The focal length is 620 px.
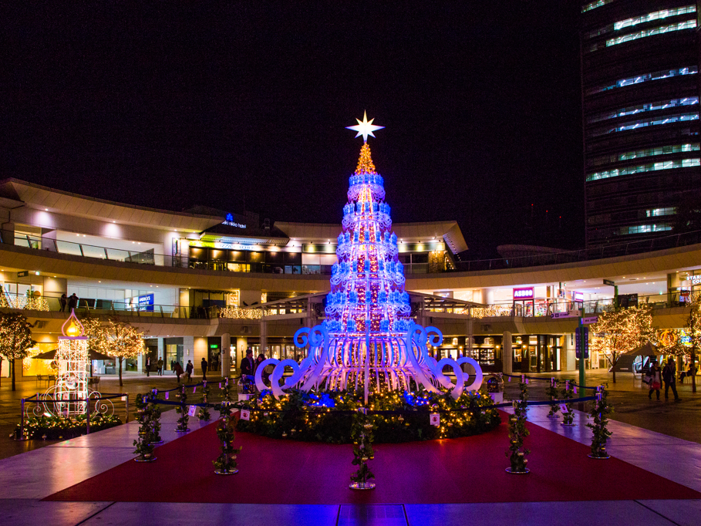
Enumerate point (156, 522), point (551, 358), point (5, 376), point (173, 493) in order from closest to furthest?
point (156, 522), point (173, 493), point (5, 376), point (551, 358)

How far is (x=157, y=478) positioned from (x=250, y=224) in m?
48.1

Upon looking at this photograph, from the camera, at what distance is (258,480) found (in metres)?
9.32

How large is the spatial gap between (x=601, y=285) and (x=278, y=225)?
87.9 feet

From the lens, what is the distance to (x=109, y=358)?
29.2 meters

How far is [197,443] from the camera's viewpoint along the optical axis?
1283 cm

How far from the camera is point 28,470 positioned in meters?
10.3

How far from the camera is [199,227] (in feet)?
161

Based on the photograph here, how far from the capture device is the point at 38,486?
30.1 feet

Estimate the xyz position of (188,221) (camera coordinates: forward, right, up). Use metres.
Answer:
(48.30, -12.63, 3.22)

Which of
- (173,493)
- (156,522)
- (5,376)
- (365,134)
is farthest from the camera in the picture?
(5,376)

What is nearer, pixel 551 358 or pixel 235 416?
pixel 235 416

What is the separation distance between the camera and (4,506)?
26.5 feet

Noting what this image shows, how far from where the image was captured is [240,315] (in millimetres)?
43628

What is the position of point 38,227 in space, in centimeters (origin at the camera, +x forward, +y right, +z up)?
(4152, -2081, 235)

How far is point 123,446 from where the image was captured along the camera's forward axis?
40.5 feet

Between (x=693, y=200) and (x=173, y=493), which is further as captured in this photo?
(x=693, y=200)

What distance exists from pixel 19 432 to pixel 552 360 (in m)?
38.4

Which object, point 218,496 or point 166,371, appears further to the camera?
point 166,371

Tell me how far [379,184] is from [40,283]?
32.5 meters

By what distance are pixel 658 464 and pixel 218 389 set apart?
2219 cm

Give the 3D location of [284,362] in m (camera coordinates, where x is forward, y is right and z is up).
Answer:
(13.91, -1.49, -2.25)

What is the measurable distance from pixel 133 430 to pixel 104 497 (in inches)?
254
